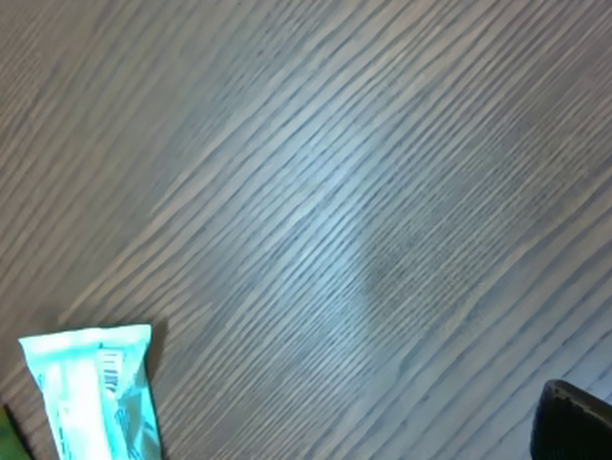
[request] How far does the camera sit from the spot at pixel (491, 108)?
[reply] 30.4 centimetres
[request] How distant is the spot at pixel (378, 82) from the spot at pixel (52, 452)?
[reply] 31.3 centimetres
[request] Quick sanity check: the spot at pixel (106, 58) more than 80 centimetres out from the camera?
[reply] No
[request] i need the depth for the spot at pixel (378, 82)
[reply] 31.5 centimetres
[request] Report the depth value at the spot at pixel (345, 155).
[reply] 32.0 centimetres
